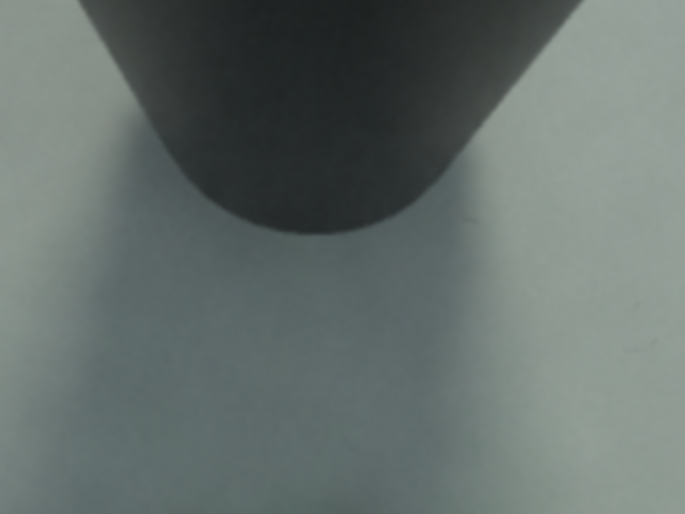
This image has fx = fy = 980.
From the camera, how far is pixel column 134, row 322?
17.5 cm

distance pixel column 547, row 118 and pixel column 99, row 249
8.9 cm

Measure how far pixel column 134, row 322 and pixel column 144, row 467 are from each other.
2.5 cm

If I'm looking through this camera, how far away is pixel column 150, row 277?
17.8 cm

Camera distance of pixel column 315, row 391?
17.3 cm

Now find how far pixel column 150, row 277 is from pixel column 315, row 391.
3.6 cm

